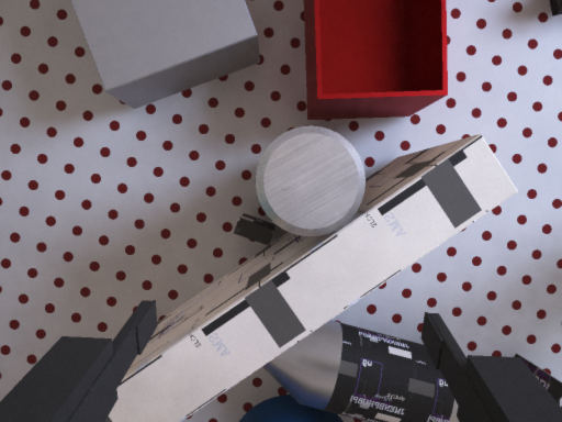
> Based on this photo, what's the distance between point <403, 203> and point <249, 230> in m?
About 0.11m.
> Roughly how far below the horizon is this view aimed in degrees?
About 87°.
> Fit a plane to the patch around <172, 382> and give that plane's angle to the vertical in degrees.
About 90°.
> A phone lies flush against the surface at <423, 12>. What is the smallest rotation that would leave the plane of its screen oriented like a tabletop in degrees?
About 90°.
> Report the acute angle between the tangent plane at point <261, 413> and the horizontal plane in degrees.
About 90°.
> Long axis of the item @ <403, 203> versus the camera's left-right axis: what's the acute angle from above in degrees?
About 34°.
